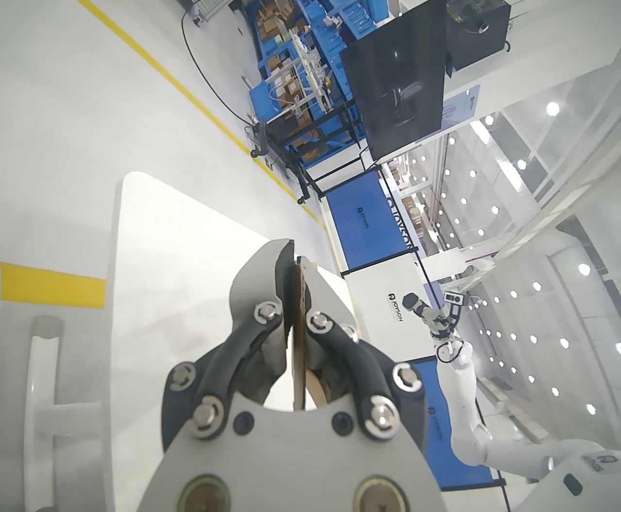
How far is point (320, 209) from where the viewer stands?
4.055 metres

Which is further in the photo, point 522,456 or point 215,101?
point 215,101

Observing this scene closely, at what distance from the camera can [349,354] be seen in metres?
0.074

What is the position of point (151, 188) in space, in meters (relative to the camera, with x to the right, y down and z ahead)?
(-0.185, -0.091, 0.288)

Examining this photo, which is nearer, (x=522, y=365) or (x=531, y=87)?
(x=531, y=87)

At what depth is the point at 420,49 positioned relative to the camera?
1.716m

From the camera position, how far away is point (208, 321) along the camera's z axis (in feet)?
0.977

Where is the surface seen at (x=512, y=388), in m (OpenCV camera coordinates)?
(5.389, 3.194, 5.393)

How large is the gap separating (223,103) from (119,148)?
57.36 inches

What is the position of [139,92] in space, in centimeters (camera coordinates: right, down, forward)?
(-83.8, -89.6, 116.9)

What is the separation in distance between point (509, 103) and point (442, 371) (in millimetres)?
4103

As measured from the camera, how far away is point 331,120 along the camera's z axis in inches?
102.27

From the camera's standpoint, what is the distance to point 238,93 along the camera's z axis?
2.491 metres

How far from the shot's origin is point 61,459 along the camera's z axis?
47.9cm

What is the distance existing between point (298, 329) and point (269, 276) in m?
0.028

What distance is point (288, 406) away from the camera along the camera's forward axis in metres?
0.387

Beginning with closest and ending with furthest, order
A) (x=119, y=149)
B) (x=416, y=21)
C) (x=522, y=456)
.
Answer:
(x=522, y=456) < (x=119, y=149) < (x=416, y=21)

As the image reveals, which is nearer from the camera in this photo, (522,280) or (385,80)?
(385,80)

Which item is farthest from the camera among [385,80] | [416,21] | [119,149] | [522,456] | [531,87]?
[531,87]

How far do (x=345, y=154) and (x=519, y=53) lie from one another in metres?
2.314

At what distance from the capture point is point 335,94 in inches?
115.40

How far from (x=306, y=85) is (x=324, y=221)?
1961 mm

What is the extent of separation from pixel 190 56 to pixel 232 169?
1.053 m
